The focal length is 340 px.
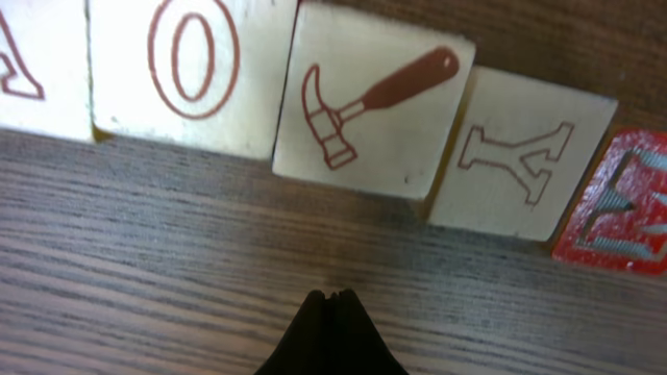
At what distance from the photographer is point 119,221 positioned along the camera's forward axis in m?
0.096

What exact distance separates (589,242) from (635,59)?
2.12 inches

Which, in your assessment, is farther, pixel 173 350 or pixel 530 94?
pixel 173 350

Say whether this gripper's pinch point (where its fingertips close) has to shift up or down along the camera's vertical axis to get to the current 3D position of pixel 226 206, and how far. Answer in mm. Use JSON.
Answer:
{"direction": "up", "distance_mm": 28}

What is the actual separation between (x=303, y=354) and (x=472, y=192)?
4.5 cm

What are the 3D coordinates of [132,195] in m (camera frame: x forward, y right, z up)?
(0.093, -0.056, -0.002)

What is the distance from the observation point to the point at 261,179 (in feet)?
0.308

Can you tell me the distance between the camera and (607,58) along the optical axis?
0.088 meters

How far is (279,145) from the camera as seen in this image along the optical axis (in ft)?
0.199

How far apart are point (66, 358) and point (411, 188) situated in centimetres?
12.9

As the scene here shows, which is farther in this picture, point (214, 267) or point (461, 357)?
point (461, 357)

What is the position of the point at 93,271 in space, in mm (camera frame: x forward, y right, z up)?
(101, -73, -25)

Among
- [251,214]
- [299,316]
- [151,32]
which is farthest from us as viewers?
[251,214]

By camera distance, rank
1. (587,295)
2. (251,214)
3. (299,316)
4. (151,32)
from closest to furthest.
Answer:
(151,32), (299,316), (251,214), (587,295)

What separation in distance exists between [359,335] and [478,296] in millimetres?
67

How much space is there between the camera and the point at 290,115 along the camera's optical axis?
5.9 cm

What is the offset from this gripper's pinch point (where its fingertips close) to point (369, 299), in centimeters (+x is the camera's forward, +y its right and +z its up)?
(1.7, 1.3, -0.3)

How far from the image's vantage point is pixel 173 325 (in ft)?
0.364

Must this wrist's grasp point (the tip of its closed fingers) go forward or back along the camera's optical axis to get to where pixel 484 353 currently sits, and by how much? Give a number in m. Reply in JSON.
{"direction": "forward", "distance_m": 0.031}

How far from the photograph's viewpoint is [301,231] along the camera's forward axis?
0.101 m

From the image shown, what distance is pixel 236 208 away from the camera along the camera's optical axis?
0.097 m

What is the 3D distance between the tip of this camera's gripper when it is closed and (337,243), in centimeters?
1.9

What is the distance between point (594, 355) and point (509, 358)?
3.5 cm

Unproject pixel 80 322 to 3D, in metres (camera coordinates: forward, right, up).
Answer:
(0.108, -0.082, -0.043)

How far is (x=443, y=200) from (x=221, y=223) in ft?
0.207

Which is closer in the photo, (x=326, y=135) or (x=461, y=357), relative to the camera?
(x=326, y=135)

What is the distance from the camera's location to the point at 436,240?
10.6cm
